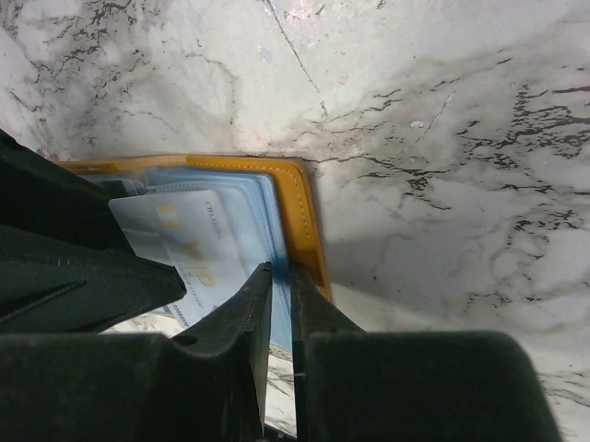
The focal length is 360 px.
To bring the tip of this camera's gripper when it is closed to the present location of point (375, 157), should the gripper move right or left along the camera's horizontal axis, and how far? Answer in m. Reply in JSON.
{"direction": "right", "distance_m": 0.030}

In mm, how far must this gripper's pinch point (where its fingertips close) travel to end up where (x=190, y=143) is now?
66

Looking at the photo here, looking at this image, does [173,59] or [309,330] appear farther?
[173,59]

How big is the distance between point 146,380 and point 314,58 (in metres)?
0.096

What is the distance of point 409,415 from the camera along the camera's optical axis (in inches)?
1.15

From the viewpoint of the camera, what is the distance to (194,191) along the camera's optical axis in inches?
6.01

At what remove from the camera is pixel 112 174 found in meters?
0.180

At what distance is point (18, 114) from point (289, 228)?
0.625 feet

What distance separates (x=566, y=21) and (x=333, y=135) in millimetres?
62

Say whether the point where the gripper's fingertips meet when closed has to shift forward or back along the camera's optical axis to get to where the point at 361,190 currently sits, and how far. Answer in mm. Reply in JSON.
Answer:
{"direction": "back", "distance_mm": 29}

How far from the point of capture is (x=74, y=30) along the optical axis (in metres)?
0.152

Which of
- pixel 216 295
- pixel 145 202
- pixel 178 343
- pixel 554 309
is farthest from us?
pixel 216 295

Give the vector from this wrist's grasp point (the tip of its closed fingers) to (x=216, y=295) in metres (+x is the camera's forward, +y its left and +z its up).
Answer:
(0.034, 0.036, -0.017)

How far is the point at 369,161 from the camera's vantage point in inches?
4.47

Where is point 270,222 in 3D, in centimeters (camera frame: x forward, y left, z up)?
(14.1, 1.1, 0.0)

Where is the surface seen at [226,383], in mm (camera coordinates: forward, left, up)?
(61, 12, -27)

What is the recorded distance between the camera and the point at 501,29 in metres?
0.081

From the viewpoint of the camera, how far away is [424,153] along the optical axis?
10.4cm

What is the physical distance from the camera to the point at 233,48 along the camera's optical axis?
118 mm

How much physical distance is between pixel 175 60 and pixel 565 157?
127mm

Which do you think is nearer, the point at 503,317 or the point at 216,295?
the point at 503,317

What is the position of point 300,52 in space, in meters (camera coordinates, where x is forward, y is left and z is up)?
(0.107, -0.001, 0.051)

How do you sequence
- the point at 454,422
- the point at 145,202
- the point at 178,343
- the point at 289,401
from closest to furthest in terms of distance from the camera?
the point at 454,422
the point at 178,343
the point at 145,202
the point at 289,401

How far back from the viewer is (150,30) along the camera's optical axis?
5.16 inches

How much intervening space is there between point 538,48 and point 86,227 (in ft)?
0.585

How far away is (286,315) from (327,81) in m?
0.107

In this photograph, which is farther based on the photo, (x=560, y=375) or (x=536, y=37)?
(x=560, y=375)
